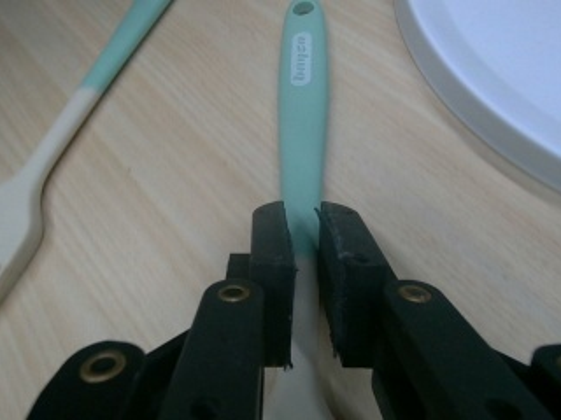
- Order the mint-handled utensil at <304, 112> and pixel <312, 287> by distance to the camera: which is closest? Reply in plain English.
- Between the mint-handled utensil at <304, 112> and pixel <312, 287>, the one that comes first in depth is pixel <312, 287>.
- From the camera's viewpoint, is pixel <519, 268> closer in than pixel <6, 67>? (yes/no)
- yes
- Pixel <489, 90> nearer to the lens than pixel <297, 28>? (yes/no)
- yes
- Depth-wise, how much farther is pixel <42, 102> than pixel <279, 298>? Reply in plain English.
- The distance from the camera to pixel <42, 102> exceeds that to pixel <279, 298> by 7.6 cm.
